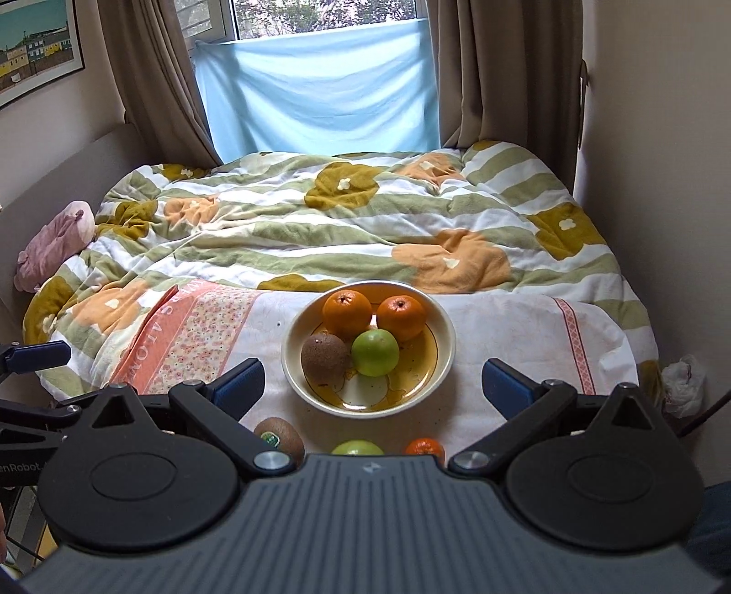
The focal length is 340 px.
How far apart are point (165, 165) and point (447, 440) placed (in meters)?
1.664

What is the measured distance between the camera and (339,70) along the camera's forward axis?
4.371ft

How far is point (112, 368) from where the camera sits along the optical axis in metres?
0.652

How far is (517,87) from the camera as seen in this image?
1039mm

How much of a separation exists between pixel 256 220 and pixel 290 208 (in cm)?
11.7

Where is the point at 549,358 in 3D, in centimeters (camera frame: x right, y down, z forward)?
(22.2, 9.5, 37.0)

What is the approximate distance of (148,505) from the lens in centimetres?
3.5

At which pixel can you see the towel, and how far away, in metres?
(502, 329), 0.415 metres

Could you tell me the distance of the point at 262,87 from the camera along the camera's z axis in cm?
139.8

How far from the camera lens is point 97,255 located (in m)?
0.887

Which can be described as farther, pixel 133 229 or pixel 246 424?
pixel 133 229

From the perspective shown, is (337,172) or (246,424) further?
(337,172)

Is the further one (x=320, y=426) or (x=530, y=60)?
(x=530, y=60)

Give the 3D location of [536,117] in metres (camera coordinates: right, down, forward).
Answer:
(0.679, -0.668, 1.154)

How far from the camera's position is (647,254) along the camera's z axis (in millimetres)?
786

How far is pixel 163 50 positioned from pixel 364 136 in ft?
3.558

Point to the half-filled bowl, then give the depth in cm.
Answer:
[445, 341], 38.5 cm

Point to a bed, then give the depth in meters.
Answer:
[319, 238], 0.927 meters

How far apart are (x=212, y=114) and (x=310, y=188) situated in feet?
2.978

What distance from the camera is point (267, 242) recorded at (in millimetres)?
949
